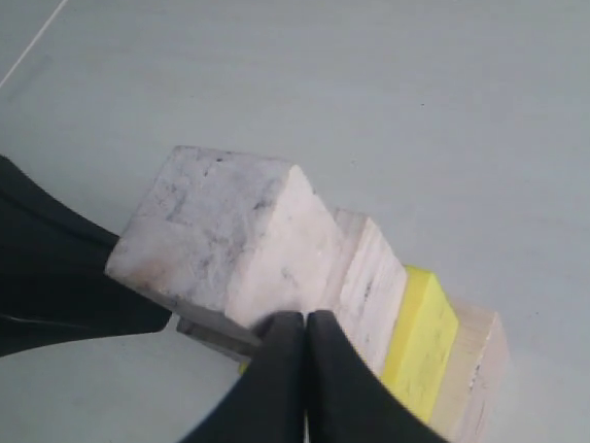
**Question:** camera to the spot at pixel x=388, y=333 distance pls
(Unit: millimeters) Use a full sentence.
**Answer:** The z-distance from the camera to the spot at pixel x=388, y=333 is 178mm.

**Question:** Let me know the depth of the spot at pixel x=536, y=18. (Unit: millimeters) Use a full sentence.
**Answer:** The camera is separated from the spot at pixel x=536, y=18 by 385mm.

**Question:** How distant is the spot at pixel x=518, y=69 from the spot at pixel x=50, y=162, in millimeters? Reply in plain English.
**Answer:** Straight-line distance, the spot at pixel x=50, y=162 to the spot at pixel x=518, y=69: 478mm.

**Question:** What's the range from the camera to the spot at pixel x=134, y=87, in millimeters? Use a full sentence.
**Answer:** Looking through the camera, the spot at pixel x=134, y=87 is about 566mm away.

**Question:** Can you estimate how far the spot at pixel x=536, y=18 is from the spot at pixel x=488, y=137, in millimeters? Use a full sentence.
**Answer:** Between the spot at pixel x=488, y=137 and the spot at pixel x=536, y=18, the distance is 112mm.

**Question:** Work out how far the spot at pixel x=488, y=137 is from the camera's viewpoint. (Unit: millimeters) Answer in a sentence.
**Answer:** The camera's distance to the spot at pixel x=488, y=137 comes out to 355mm.

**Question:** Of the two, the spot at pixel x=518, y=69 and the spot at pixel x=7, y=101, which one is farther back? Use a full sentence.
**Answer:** Measured from the camera, the farther of the spot at pixel x=518, y=69 and the spot at pixel x=7, y=101 is the spot at pixel x=7, y=101.

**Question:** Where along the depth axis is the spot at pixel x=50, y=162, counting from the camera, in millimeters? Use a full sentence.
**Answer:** In camera coordinates, the spot at pixel x=50, y=162 has a depth of 566mm.

